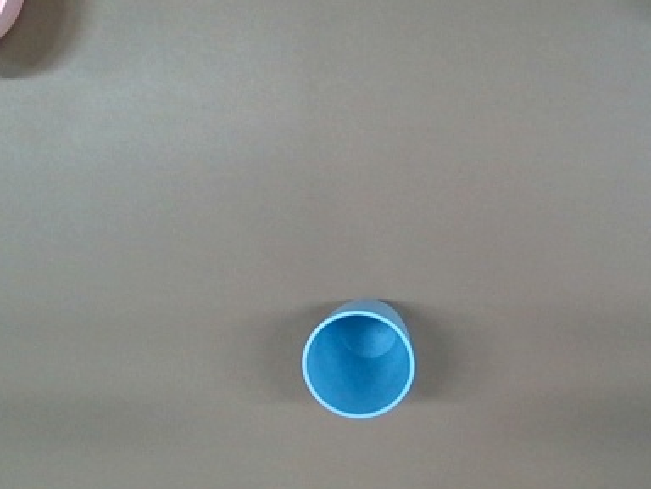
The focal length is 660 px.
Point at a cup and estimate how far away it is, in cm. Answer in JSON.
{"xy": [356, 355], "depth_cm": 55.6}
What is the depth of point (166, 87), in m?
0.528
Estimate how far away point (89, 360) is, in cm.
57.6
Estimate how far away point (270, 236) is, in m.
0.550
